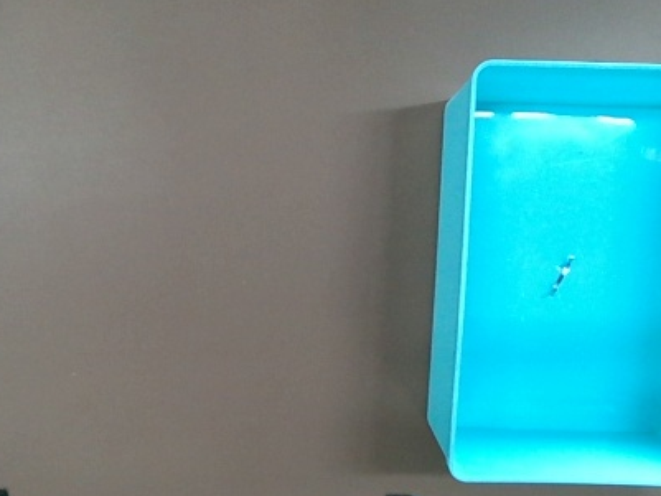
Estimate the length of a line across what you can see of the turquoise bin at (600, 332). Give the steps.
Actual span: about 32.1 cm
Edge pixels: (595, 483), (607, 64)
Span in pixels = sqrt((607 - 595)^2 + (483 - 64)^2) = 419 px
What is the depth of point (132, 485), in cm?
60.6
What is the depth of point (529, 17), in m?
0.562
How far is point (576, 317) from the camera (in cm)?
58.1
